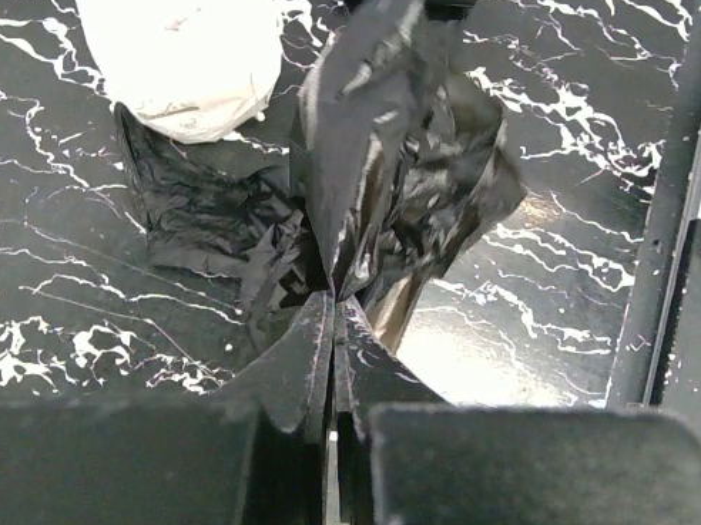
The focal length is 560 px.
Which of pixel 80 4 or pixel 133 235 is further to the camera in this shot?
pixel 133 235

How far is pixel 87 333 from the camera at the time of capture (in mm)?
398

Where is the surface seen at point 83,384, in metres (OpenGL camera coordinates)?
(-0.189, -0.087, -0.392)

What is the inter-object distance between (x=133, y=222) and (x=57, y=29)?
0.18m

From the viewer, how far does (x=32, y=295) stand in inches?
15.64

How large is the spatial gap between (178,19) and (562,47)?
0.34m

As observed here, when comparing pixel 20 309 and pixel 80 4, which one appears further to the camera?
pixel 20 309

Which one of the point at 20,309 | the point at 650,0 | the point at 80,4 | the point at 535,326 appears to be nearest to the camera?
the point at 80,4

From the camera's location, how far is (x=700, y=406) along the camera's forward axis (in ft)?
1.49

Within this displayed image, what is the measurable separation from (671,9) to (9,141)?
598mm

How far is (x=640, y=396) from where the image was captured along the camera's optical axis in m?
0.45

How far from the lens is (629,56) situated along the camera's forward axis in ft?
1.66

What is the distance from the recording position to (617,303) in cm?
46.0

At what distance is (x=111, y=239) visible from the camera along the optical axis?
1.351ft

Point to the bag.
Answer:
(388,161)

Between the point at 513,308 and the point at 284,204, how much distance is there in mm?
200

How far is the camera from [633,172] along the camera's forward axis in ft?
1.59

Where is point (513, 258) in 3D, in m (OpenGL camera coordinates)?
(0.133, 0.004, -0.454)
